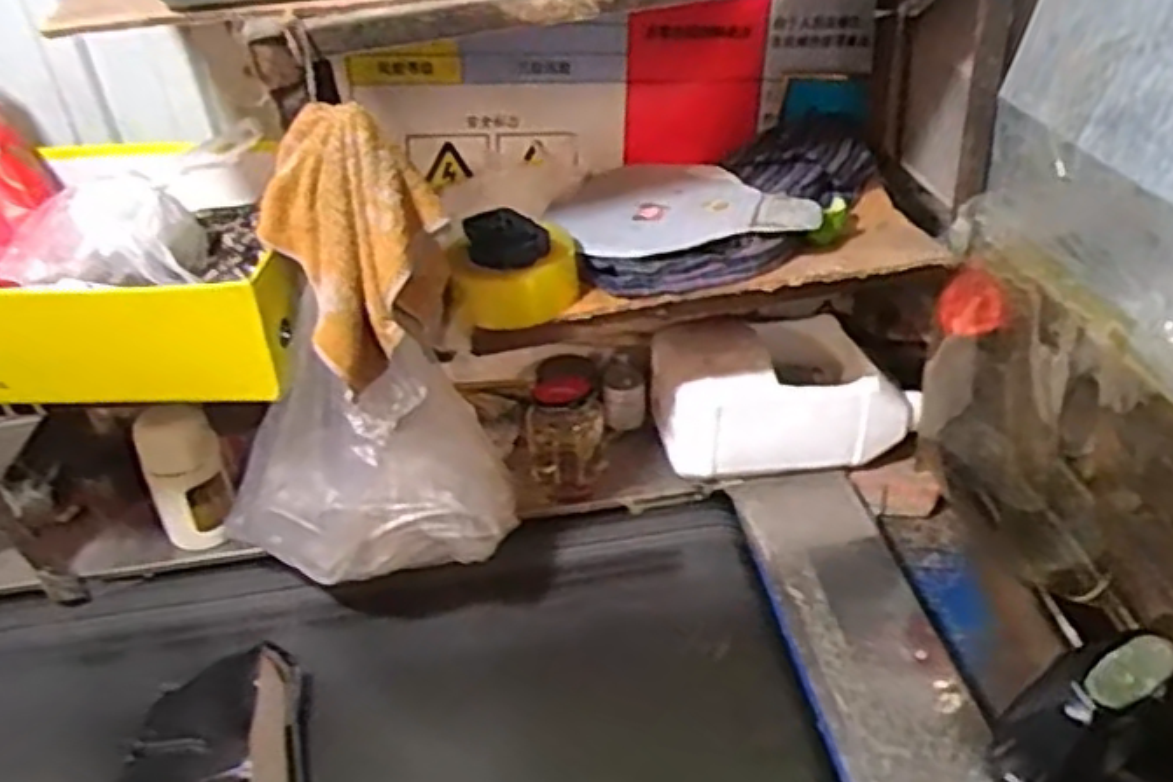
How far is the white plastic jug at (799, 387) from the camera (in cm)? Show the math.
Endpoints: (652, 417), (915, 395)
Real size ~ 30.1 cm
Apparent size = sqrt((915 - 652)**2 + (417 - 395)**2) = 264 px
Focal length ~ 990 px
Depth = focal length * real size / apparent size = 990 * 30.1 / 264 = 112.9 cm
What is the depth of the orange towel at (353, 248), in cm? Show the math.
Endpoints: (314, 103), (434, 346)
Real size ~ 21.0 cm
Apparent size = sqrt((434 - 314)**2 + (346 - 103)**2) = 271 px
Depth = focal length * real size / apparent size = 990 * 21.0 / 271 = 76.7 cm
